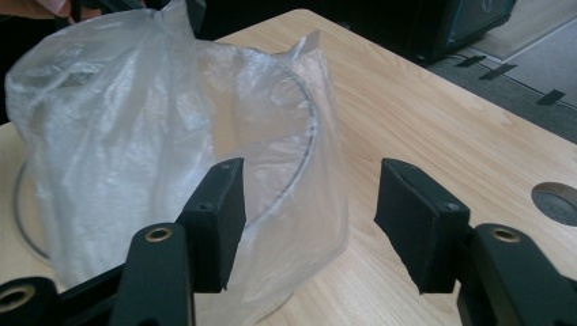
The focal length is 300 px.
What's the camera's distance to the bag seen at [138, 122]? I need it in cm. 21.8 cm
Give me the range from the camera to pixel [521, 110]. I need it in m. 1.248 m
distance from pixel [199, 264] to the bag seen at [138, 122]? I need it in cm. 17.9 cm
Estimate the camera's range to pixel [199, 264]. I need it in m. 0.072 m
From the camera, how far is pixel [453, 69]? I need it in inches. 57.9 in
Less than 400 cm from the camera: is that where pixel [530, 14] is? Yes
